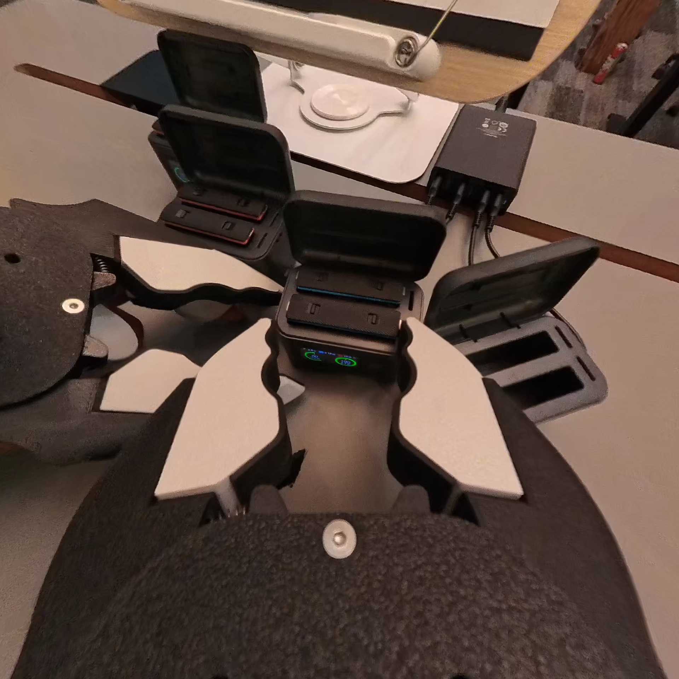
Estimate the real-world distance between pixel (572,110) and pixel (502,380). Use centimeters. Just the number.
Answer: 220.2
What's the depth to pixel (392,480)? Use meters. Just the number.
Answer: 0.162
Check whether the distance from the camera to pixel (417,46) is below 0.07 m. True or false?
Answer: false
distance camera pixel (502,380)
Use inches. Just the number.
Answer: 5.3
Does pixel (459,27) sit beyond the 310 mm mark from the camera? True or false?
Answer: false
